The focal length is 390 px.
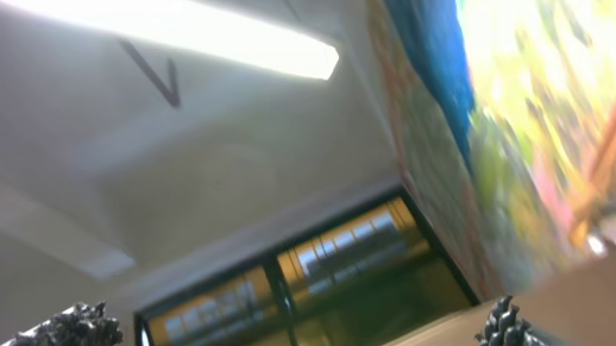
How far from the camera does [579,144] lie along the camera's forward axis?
0.81 metres

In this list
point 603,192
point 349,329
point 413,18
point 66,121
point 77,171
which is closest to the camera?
point 603,192

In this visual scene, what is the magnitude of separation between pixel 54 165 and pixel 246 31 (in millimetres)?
1731

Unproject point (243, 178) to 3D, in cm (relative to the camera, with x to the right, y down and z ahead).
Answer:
(-47.2, 4.5, 279.7)

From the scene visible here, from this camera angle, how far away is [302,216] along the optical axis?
10.445 ft

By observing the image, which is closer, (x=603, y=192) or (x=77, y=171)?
(x=603, y=192)

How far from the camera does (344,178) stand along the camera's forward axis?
301.4 cm

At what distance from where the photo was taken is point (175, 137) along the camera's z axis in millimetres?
2446

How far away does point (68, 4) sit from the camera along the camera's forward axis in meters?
1.15

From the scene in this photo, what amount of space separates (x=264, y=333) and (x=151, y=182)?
1.43m

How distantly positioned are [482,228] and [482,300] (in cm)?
79.4

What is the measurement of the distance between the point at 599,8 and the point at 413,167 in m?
1.88

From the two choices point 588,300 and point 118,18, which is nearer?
point 588,300

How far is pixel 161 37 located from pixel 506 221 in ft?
4.48

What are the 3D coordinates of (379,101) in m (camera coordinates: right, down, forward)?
(0.463, -0.459, 2.524)

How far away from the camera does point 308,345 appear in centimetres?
279.6

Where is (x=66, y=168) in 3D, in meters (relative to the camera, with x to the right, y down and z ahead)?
(-1.527, -0.030, 2.381)

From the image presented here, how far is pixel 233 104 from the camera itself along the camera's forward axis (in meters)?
2.39

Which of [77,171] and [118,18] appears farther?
[77,171]

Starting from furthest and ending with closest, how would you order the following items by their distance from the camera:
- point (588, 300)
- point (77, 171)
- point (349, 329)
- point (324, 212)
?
point (324, 212) > point (349, 329) > point (77, 171) > point (588, 300)

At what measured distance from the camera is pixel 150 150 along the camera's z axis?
8.072 feet

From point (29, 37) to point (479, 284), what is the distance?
2.65 metres

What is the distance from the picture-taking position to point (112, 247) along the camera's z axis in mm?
2757
